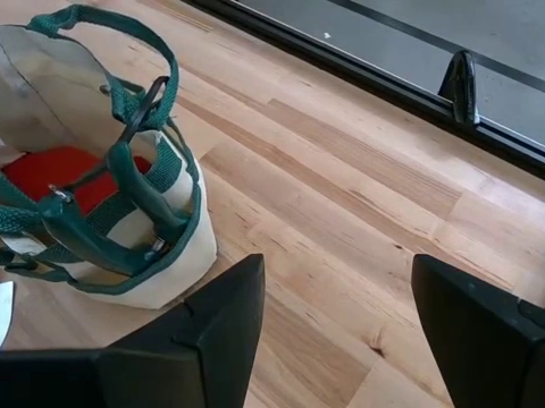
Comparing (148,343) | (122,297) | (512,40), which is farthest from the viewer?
(512,40)

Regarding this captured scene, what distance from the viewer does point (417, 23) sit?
5.442 feet

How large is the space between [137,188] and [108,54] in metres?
0.369

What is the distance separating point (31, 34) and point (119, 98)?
10.1 cm

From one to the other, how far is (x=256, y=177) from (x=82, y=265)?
0.619 ft

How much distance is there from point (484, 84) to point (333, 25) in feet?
2.396

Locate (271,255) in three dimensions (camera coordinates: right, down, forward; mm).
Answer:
(0, 44, 318)

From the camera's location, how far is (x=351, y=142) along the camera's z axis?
0.372 metres

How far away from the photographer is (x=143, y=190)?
0.592 ft

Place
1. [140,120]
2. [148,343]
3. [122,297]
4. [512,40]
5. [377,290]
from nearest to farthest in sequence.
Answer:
[148,343]
[140,120]
[122,297]
[377,290]
[512,40]

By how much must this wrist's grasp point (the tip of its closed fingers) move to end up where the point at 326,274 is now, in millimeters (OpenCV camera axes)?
(24, 41, 196)

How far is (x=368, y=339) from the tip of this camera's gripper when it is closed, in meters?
0.195

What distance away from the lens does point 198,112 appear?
411 millimetres

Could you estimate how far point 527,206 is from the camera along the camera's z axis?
0.315 meters

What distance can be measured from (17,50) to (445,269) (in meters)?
0.313

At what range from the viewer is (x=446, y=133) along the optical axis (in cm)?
36.7

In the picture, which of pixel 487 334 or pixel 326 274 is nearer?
pixel 487 334

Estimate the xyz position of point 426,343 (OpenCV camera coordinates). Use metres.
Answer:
(0.117, 0.107, 0.268)

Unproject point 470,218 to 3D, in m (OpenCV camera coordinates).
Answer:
(0.180, 0.013, 0.316)

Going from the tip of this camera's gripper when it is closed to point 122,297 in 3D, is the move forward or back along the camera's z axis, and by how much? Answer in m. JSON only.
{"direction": "forward", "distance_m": 0.126}

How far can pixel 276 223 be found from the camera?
333mm

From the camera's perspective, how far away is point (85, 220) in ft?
0.541

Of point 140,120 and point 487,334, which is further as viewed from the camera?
point 140,120

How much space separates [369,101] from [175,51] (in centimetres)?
24.7

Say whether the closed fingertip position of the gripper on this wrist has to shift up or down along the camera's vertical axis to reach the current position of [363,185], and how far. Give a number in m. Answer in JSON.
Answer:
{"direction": "up", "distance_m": 0.037}

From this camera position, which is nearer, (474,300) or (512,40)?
(474,300)

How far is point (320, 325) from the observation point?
0.284 meters
